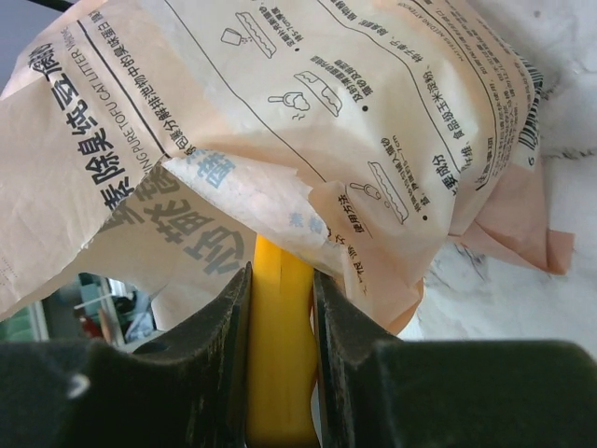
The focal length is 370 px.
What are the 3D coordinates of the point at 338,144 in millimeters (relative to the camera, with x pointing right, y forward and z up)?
(13, 131, 29)

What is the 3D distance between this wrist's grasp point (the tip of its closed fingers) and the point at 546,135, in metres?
0.150

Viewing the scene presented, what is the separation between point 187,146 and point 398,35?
87 millimetres

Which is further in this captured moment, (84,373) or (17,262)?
(17,262)

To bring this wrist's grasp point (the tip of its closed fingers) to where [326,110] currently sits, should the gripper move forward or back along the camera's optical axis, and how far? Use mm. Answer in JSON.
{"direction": "back", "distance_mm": 20}

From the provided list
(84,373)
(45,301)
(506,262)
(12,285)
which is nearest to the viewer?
(84,373)

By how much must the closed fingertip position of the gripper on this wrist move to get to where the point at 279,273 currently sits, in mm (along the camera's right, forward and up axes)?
(-1, -28, 4)

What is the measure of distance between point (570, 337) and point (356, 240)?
0.497ft

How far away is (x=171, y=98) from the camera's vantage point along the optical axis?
5.17 inches

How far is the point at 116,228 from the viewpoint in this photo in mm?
168

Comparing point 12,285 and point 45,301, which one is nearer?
point 12,285

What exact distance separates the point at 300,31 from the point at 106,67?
0.073 meters

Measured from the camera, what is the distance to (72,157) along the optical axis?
0.433 ft

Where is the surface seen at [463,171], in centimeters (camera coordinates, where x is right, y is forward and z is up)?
(6.0, 13.6, 2.0)

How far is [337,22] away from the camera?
13.9 centimetres

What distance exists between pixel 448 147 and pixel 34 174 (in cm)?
15.1

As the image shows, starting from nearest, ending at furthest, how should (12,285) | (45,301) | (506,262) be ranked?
(12,285), (506,262), (45,301)

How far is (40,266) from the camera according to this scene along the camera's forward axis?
0.125 meters

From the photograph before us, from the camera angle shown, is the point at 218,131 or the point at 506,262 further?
the point at 506,262

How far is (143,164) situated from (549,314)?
21.9cm

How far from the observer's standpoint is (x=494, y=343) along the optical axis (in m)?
0.034

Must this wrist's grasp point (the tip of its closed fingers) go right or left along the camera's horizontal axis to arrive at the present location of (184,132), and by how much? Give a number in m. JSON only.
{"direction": "left", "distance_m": 0.035}

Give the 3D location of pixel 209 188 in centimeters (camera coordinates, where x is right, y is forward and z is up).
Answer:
(-3.1, 12.5, 1.3)

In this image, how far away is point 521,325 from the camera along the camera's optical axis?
0.709 feet

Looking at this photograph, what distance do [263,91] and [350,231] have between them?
5.9cm

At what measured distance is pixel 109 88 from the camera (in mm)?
131

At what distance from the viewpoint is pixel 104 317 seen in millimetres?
1998
